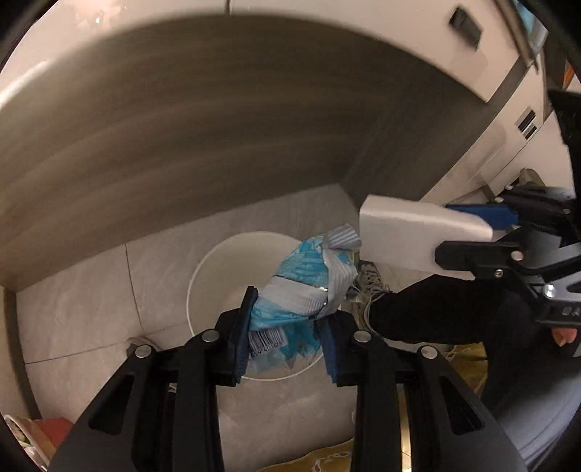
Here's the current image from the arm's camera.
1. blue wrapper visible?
yes
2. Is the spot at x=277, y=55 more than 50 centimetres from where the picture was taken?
no
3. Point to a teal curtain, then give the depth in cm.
not in the image
